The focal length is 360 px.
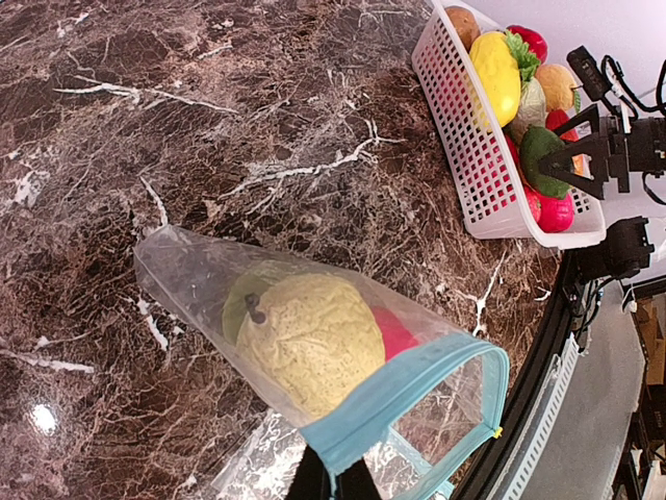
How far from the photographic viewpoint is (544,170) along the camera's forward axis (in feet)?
1.086

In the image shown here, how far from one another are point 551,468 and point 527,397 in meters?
0.142

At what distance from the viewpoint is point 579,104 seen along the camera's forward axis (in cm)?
40.2

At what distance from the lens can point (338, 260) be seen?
305 mm

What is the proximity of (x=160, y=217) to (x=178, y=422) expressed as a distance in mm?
147

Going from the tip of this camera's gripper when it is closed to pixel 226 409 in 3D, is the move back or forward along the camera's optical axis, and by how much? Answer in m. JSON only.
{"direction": "forward", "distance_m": 0.137}

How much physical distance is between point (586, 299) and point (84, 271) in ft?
2.291

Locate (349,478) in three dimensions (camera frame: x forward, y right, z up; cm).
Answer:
(6.5, 0.5, -4.8)

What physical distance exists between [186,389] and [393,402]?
0.625ft

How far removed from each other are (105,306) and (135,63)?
21.7 cm

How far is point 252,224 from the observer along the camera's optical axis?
0.912 feet

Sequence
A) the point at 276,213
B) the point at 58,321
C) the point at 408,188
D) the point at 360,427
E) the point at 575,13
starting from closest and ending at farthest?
the point at 360,427
the point at 58,321
the point at 276,213
the point at 408,188
the point at 575,13

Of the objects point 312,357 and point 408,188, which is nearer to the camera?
point 312,357

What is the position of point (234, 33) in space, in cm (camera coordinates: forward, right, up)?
(32.2, -9.5, 23.0)

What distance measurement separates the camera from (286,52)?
0.347 m

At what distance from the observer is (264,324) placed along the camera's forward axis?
131mm

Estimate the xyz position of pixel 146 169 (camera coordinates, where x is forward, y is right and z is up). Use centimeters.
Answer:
(24.8, -13.7, 6.3)

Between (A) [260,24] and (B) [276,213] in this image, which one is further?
(A) [260,24]

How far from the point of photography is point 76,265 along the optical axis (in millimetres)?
207

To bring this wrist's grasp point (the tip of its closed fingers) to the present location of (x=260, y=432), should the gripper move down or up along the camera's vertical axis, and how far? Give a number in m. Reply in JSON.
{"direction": "down", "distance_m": 0.078}

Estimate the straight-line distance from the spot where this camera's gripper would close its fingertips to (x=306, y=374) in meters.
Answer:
0.032

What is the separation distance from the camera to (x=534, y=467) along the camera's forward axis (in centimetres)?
35.7

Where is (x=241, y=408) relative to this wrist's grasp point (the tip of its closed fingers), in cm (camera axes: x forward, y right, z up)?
(14.3, -6.1, -5.9)

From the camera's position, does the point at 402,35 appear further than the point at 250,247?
Yes

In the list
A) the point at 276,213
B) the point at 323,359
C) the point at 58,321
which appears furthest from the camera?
the point at 276,213

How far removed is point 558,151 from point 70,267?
445mm

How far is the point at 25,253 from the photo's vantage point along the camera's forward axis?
0.189 meters
